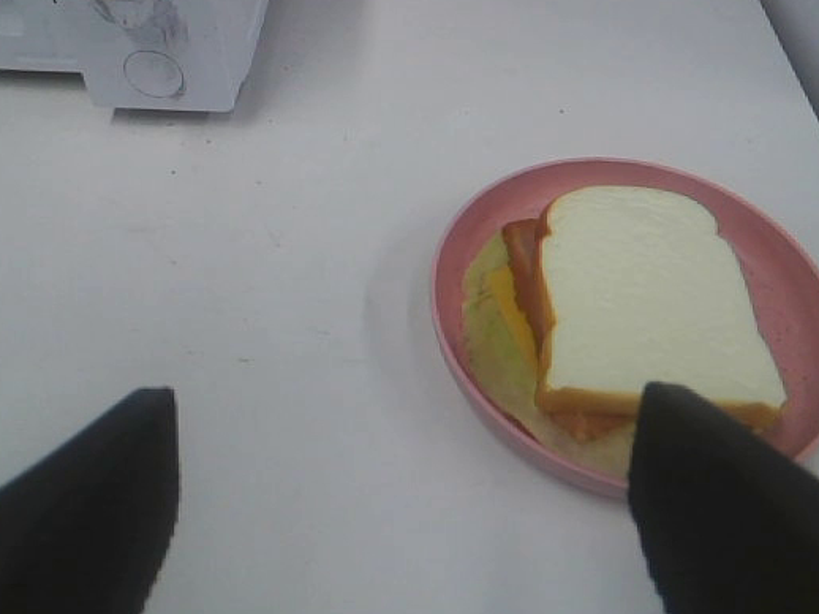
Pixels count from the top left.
Right or left: which direction should I push the pink plate @ (797, 314) to widen its gap from the photo's centre line?
=> right
After a pan to centre the round button @ (155, 76) that stops halfway, on which side of centre does the round button @ (155, 76) remain, left or right?
=> left
